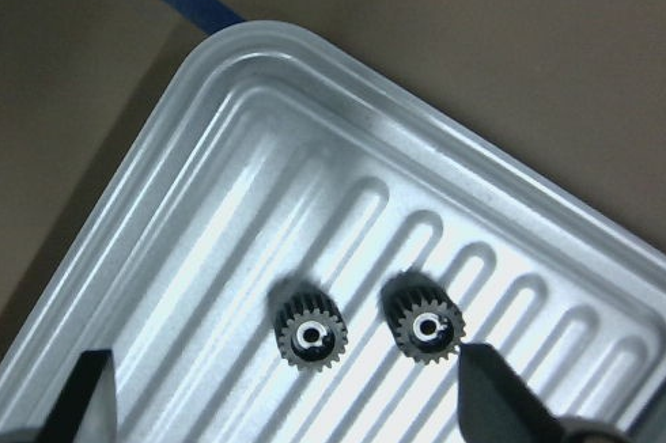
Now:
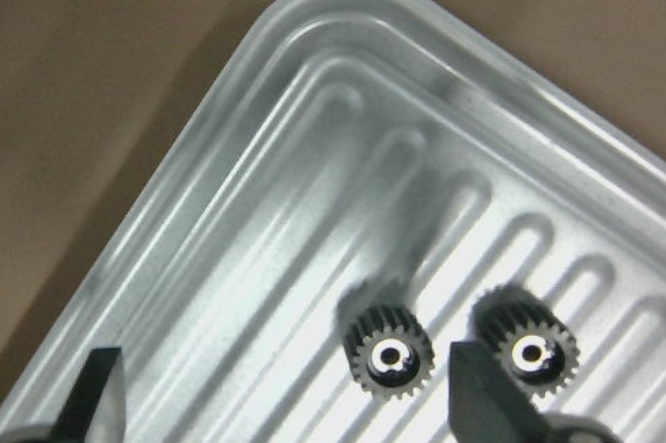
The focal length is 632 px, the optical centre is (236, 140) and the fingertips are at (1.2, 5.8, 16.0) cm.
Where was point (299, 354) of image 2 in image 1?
[238, 338]
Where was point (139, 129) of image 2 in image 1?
[91, 153]
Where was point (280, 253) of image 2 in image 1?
[217, 253]
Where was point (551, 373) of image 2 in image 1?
[443, 342]
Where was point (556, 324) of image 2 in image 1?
[445, 301]
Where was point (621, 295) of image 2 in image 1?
[502, 275]
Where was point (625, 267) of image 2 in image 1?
[504, 251]
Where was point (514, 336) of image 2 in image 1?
[411, 313]
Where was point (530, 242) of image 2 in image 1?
[425, 234]
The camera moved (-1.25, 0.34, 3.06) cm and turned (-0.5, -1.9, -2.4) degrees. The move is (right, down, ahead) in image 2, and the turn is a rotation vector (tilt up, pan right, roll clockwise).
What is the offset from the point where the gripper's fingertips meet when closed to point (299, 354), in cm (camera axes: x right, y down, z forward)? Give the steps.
Same point in image 1: (238, 338)
Lens distortion: small
Corrected for the turn = (238, 338) rotated by (0.5, 1.9, 2.4) degrees = (251, 332)
Shift in x = 251 - 299 = -48 px
Pixels from centre = 251 - 236 = 15 px
Depth = (focal length * move right - pixels from centre * move ahead) / shift = (632 * (-1.25) - 15 * 3.06) / (-48) = (-790 - 45.9) / (-48) = -835.9 / (-48) = 17.4 cm
Right of the camera = (x - centre x) * depth / focal length = (299 - 236) * 17.4 / 632 = 1.7 cm
Down from the camera = (y - centre y) * depth / focal length = (354 - 140) * 17.4 / 632 = 5.9 cm
From the fingertips = (right, down, depth) - fingertips = (1.7, 5.9, 17.4) - (1.2, 5.8, 16.0) = (0.5, 0.1, 1.4) cm
Is that point where the fingertips would close? maybe
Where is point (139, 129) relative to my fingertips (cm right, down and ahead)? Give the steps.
Same point in image 1: (91, 153)
Lens distortion: small
Corrected for the turn = (91, 153) rotated by (0.5, 1.9, 2.4) degrees = (113, 142)
Shift in x = 113 - 139 = -26 px
Pixels from centre = 113 - 236 = -123 px
Depth = (focal length * move right - pixels from centre * move ahead) / shift = (632 * (-1.25) - (-123) * 3.06) / (-26) = (-790 - (-376.38)) / (-26) = -413.62 / (-26) = 15.9 cm
Right of the camera = (x - centre x) * depth / focal length = (139 - 236) * 15.9 / 632 = -2.4 cm
Down from the camera = (y - centre y) * depth / focal length = (129 - 140) * 15.9 / 632 = -0.3 cm
From the fingertips = (right, down, depth) - fingertips = (-2.4, -0.3, 15.9) - (1.2, 5.8, 16.0) = (-3.6, -6.1, -0.1) cm
Is that point where the fingertips would close? no
